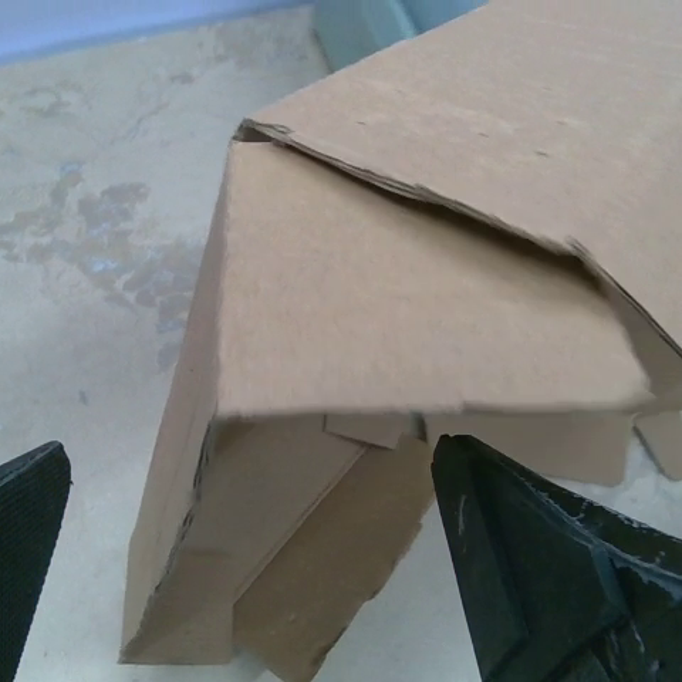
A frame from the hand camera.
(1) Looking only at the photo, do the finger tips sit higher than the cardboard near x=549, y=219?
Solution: No.
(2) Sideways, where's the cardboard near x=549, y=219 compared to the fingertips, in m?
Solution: It's 0.05m right.
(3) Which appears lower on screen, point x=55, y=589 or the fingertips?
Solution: Point x=55, y=589 is lower in the shot.
